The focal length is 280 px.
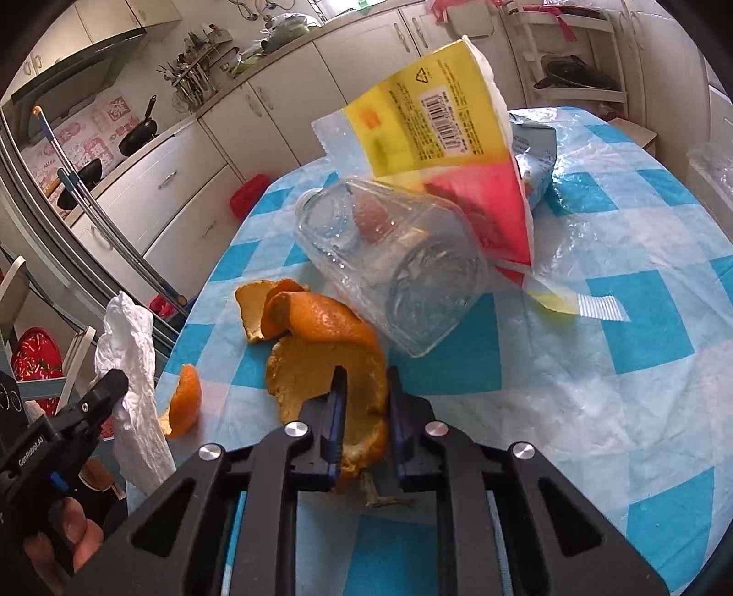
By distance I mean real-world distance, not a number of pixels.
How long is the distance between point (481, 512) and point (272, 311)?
0.152 metres

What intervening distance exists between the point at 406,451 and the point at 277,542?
1.74 inches

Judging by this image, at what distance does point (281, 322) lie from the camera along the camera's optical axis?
0.166 metres

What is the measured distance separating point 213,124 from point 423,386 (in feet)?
5.346

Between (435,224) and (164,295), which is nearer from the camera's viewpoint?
(435,224)

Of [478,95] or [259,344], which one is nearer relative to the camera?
[478,95]

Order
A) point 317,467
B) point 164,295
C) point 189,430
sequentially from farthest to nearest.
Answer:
point 164,295
point 189,430
point 317,467

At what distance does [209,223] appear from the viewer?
119.9 cm

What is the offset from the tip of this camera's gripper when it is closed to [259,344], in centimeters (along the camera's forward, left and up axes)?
(7.1, 8.2, 0.9)

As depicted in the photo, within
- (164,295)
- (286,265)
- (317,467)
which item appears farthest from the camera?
(164,295)

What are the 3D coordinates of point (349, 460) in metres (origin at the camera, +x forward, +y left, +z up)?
(0.095, 0.007, -0.057)

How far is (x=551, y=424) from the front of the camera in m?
0.093

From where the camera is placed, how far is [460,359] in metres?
0.132

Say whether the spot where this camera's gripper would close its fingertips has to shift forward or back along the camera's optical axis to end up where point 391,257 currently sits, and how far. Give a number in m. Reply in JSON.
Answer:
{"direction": "back", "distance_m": 0.020}

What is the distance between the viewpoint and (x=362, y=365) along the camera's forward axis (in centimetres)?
12.0

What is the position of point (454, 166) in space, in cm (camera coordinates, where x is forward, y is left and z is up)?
(10.8, -3.8, 6.2)

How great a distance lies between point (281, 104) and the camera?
1.012m

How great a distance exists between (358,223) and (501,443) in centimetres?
12.1

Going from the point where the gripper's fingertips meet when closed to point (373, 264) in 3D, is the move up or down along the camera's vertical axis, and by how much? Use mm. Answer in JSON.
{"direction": "up", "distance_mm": 54}

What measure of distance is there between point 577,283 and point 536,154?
3.95 inches

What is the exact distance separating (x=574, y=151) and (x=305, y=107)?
1215 mm

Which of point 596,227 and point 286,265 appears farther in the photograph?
point 286,265

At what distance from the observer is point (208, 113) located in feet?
3.421

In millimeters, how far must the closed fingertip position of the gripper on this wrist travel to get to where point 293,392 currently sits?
39

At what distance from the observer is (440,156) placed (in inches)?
4.37

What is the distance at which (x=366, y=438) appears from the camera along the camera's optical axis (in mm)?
101

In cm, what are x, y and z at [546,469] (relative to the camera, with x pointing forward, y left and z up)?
(5.5, -4.8, -4.3)
